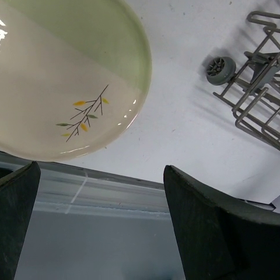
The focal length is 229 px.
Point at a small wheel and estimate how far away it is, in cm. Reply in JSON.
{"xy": [216, 68], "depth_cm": 28.0}
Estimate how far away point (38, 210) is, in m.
0.37
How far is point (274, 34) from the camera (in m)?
0.30
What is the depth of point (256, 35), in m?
0.30
